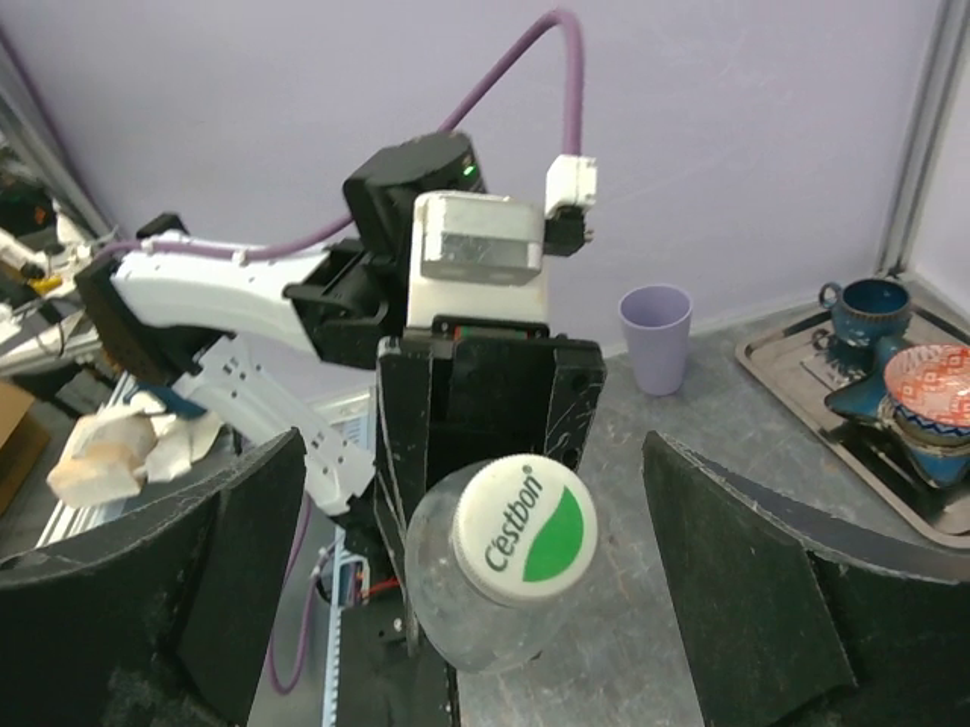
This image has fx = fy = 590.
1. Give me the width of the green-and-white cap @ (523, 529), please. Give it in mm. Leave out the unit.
32
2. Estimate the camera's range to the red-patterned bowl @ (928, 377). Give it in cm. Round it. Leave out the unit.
65
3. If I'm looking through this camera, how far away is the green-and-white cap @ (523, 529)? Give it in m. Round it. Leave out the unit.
0.13
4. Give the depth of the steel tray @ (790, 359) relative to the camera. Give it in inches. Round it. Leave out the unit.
30
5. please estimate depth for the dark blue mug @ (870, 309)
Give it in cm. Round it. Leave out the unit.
75
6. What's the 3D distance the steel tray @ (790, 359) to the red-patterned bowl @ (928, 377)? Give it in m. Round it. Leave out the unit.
0.15
